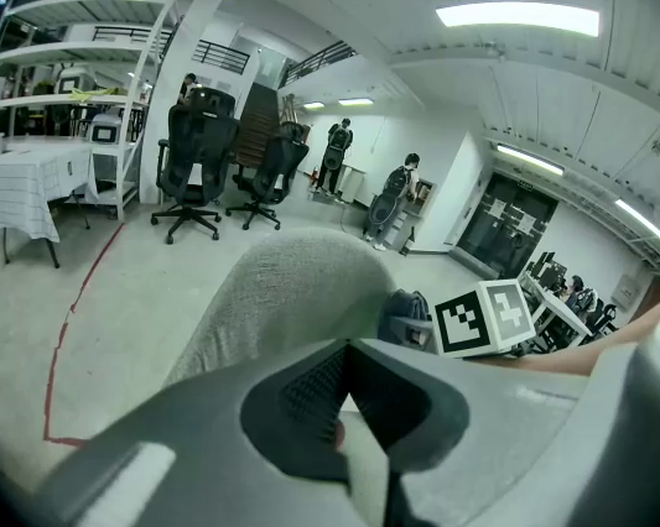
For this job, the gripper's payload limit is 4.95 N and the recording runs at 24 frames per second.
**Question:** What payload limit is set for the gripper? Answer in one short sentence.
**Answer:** The gripper's payload limit is 4.95 N.

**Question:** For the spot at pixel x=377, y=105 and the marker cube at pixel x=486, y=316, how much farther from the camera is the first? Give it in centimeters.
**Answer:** 333.7cm farther.

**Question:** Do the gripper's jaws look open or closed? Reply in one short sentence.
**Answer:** The gripper's jaws look closed or nearly closed, with their tips close together.

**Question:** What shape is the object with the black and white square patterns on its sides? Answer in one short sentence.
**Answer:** It is shaped like a cube.

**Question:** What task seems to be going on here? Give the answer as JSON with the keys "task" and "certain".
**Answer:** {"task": "a hand-held gripper is being held or carried in a workshop-like room, with no clear object being handled", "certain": false}

